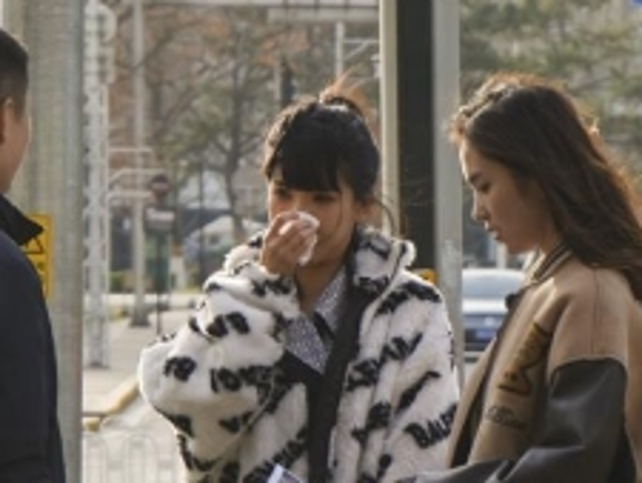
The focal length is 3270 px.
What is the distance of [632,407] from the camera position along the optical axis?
17.4 feet

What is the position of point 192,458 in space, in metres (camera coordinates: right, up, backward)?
(-0.24, -0.40, -6.04)

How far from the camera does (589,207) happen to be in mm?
5444

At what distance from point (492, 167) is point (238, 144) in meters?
74.3

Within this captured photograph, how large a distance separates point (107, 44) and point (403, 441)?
3896 centimetres

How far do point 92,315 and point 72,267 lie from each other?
1472 inches

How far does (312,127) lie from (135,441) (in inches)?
591

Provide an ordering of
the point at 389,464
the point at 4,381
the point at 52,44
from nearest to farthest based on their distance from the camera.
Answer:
the point at 4,381
the point at 389,464
the point at 52,44

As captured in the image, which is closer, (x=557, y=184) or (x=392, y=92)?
(x=557, y=184)

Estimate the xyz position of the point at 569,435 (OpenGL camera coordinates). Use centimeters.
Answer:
(39, -31, -521)

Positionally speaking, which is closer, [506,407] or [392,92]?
[506,407]

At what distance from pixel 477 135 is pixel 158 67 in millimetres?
65171

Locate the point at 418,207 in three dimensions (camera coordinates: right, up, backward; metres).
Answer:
(0.26, 0.09, -8.95)

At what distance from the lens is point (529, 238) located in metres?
5.53

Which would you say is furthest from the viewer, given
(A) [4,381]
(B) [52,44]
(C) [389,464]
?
(B) [52,44]

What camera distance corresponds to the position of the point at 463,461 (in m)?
5.59

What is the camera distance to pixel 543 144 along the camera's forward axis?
5.47 metres

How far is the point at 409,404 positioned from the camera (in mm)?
5967

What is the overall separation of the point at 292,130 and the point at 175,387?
54cm

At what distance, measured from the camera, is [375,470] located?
5934 millimetres

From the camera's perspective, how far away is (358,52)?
7781cm

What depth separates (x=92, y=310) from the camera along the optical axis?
150ft
